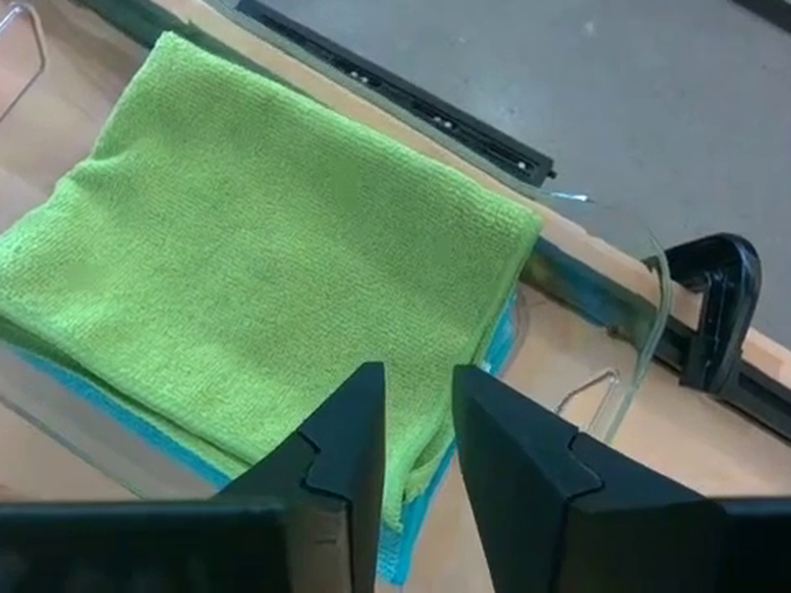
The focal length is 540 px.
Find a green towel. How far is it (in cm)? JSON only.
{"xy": [257, 252], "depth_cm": 23.1}
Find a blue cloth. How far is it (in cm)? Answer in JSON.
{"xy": [396, 546], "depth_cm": 20.4}
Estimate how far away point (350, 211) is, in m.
0.228
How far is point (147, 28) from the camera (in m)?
0.286
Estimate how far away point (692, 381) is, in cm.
25.4
